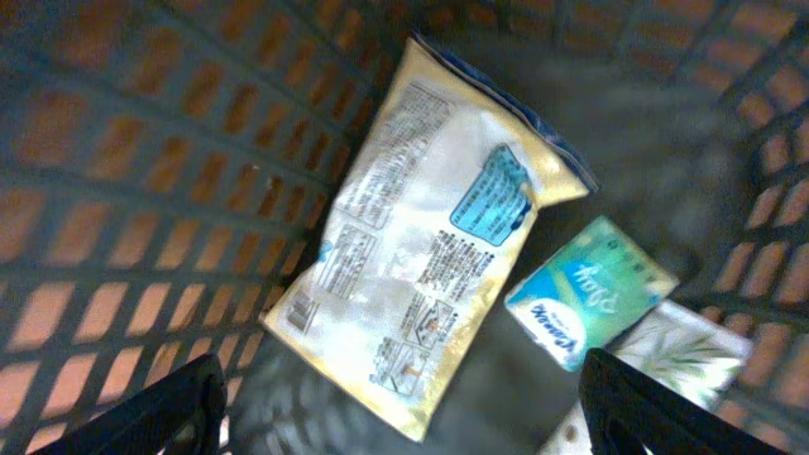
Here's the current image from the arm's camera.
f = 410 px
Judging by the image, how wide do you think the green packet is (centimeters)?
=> 5cm
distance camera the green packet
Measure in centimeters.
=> 23cm
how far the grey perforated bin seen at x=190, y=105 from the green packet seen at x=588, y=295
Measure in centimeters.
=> 22cm
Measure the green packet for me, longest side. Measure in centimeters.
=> 8cm
